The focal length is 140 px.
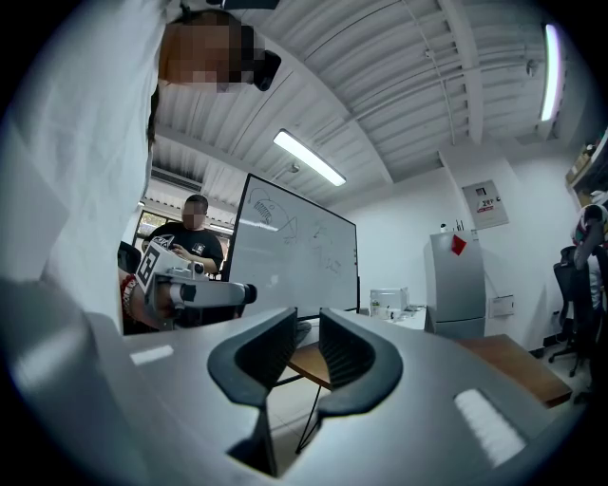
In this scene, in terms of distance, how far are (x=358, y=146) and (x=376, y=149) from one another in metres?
0.269

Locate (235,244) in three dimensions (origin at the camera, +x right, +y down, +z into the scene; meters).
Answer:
(-0.387, 0.025, 0.738)

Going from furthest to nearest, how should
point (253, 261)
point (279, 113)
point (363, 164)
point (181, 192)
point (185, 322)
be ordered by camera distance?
point (181, 192)
point (363, 164)
point (279, 113)
point (253, 261)
point (185, 322)

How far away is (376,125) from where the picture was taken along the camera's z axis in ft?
4.808

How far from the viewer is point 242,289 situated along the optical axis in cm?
15.4

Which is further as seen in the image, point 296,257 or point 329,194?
point 329,194

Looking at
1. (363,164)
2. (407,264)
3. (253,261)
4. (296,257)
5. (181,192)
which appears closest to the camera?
(253,261)

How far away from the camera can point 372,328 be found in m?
0.076

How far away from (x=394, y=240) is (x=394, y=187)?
3.141ft

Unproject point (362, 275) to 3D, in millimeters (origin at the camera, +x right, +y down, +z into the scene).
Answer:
(946, 600, 2262)

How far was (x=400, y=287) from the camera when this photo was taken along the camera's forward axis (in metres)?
1.761

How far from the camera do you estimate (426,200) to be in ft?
5.714

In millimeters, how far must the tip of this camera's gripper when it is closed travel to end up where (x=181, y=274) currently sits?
179

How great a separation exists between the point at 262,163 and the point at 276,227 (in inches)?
76.98

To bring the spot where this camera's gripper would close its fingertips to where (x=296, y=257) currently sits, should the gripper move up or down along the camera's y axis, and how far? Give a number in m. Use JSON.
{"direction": "down", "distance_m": 0.071}

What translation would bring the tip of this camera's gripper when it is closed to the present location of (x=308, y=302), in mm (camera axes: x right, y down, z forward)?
(25, 389, 857)

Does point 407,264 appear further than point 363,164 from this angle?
No

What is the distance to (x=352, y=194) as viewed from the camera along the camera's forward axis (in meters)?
2.831

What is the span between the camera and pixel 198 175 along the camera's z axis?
251.5 cm

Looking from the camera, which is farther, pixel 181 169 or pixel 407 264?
pixel 181 169

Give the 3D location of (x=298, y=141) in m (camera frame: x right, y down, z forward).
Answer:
(-0.080, -1.126, 1.455)

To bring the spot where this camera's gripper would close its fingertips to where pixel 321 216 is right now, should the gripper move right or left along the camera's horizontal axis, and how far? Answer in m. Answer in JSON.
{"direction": "right", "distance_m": 0.144}

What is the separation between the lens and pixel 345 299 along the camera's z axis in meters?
1.220

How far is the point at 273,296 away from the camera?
2.668 ft

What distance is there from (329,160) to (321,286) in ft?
6.588

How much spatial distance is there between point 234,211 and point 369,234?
348.6 centimetres

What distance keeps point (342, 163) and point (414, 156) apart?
1.210 m
